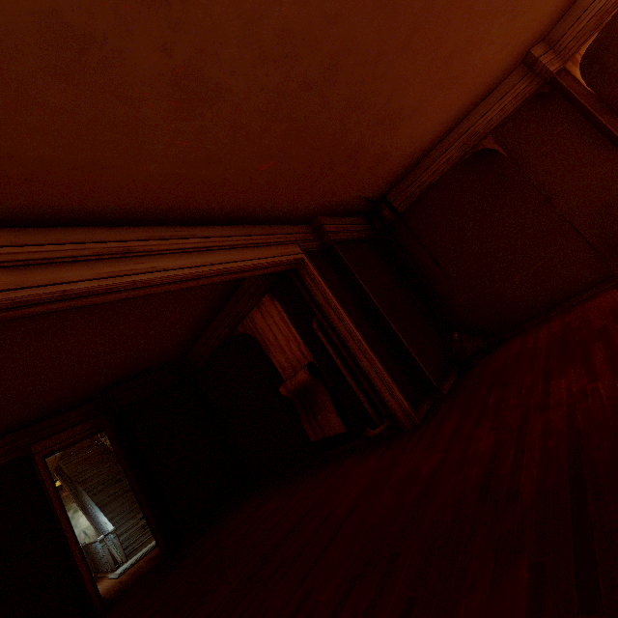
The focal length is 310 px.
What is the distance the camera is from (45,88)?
1993 millimetres

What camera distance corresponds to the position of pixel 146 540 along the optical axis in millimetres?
9289

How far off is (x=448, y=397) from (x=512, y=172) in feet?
13.7

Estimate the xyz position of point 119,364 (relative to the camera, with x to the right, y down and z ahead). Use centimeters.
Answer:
(-395, 116, 643)

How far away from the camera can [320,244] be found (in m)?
5.82

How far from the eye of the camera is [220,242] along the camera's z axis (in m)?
4.11

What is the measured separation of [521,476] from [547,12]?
6138 mm

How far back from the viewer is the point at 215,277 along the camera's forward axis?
3.93m

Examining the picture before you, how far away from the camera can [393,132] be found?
4801 mm

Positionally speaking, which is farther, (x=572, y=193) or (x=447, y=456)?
(x=572, y=193)

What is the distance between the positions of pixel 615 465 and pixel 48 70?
4190 millimetres

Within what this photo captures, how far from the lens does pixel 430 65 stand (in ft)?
12.9

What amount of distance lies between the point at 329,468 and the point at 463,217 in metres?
5.36

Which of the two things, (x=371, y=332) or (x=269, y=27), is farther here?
(x=371, y=332)

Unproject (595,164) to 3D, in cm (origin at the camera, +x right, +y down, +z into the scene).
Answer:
(461, -233, 498)

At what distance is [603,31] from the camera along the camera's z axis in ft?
14.7

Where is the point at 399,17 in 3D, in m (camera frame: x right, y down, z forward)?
(0.89, -2.88, 3.06)

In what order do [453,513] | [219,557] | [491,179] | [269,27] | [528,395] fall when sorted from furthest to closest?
[491,179] → [219,557] → [528,395] → [269,27] → [453,513]

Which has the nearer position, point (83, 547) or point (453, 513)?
point (453, 513)

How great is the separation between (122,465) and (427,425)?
5934 millimetres

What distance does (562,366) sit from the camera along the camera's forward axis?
3441 millimetres

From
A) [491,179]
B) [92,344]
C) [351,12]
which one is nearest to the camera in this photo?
[351,12]

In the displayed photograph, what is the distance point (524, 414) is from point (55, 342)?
5.95m
